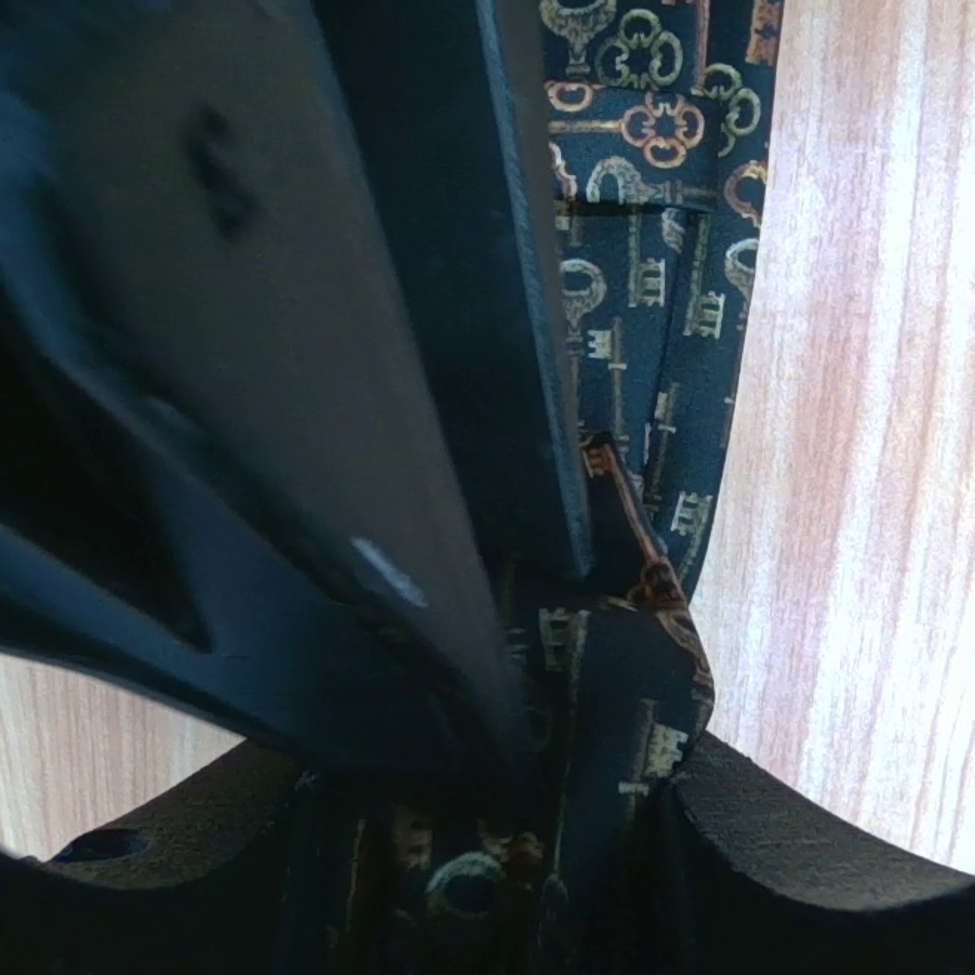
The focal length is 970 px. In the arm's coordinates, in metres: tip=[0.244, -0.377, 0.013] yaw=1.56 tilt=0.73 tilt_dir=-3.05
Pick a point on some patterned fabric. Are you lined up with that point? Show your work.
Patterned fabric: at (664, 64)
Spot straight below the gripper: (490, 666)
Gap right in the image ≈ 0.023 m
Gap up in the image ≈ 0.087 m
Image right, in the arm's axes = (cos(yaw), sin(yaw)) = (cos(1.56), sin(1.56)) = (0.011, 1.000)
Image up, in the arm's axes = (-sin(yaw), cos(yaw)) = (-1.000, 0.011)
Move = gap right × image right + gap up × image up = 0.023 × (0.011, 1.000) + 0.087 × (-1.000, 0.011) = (-0.087, 0.024) m
Goal = tip + move = (0.244, -0.377) + (-0.087, 0.024) = (0.157, -0.353) m
Length of the move = √((-0.087)² + 0.024²) = 0.090 m
Lined up (within 0.02 m)? 0.090 ≥ 0.02, so no
